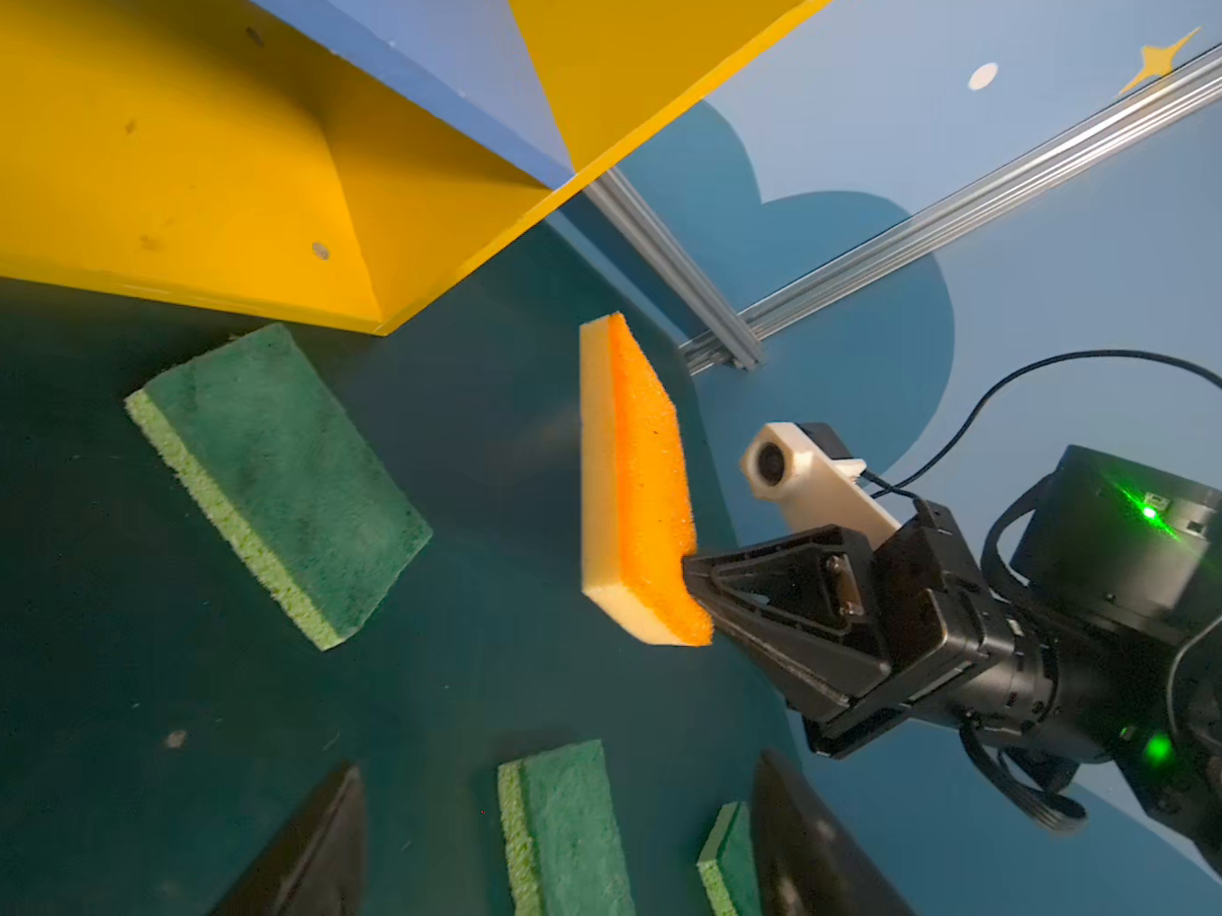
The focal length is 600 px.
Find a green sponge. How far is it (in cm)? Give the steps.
Location: (244, 423)
Edges: (219, 531), (355, 428)
Size in pixels = sqrt((355 - 219)^2 + (531 - 428)^2) = 171 px
Actual size ≈ 6.7 cm
Depth = focal length * actual size / size in pixels = 600 * 6.7 / 171 = 23.5 cm
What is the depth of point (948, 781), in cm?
61.2
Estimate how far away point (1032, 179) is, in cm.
69.1
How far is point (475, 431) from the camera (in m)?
0.386
